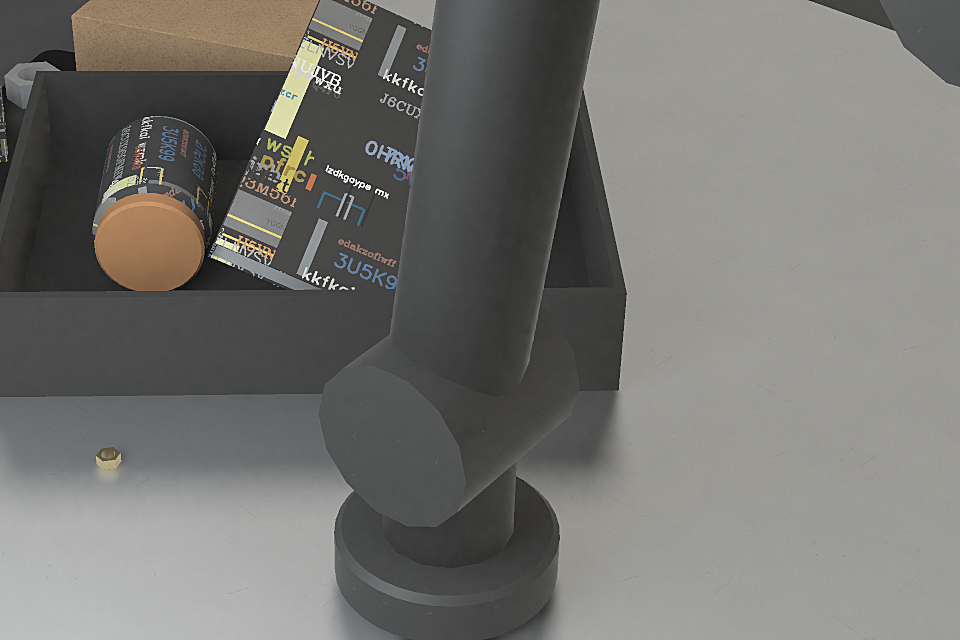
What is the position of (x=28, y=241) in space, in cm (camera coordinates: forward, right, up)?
(138.4, -31.2, 5.4)

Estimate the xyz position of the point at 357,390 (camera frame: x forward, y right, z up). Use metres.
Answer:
(1.031, -0.063, -0.036)

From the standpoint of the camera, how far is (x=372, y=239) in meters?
1.31

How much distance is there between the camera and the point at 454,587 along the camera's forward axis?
3.532 ft

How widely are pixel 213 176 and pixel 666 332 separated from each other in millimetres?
333

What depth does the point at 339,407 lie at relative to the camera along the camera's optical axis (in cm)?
104.6

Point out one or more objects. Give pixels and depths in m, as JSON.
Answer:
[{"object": "nut", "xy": [108, 458], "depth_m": 1.205}]

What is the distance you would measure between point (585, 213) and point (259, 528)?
1.211ft

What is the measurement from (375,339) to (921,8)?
562 mm

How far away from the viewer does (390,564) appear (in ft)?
3.58

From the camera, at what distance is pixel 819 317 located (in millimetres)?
1365

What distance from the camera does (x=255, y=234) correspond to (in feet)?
4.22

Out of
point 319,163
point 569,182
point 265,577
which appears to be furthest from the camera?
point 569,182

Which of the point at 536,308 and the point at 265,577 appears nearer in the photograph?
the point at 536,308

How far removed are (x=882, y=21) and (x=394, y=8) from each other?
161.7cm

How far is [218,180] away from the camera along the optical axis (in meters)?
1.49

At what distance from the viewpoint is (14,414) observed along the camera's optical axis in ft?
4.10

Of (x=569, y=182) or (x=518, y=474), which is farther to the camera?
(x=569, y=182)
